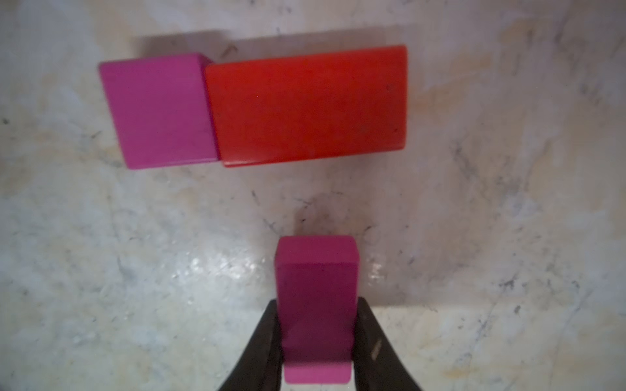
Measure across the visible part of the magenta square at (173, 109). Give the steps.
Physical span: about 3.1 cm
Endpoints: (111, 116), (209, 106)
Apparent span = sqrt((209 - 111)^2 + (116 - 106)^2) = 99 px
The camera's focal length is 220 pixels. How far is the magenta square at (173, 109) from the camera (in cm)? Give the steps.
Distance = focal length * physical span / apparent span = 220 * 3.1 / 99 = 6.9 cm
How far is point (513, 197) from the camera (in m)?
0.093
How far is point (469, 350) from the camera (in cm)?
11.1
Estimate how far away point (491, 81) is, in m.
0.082
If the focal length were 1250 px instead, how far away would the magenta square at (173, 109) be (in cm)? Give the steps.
Distance = focal length * physical span / apparent span = 1250 * 3.1 / 99 = 39.1 cm
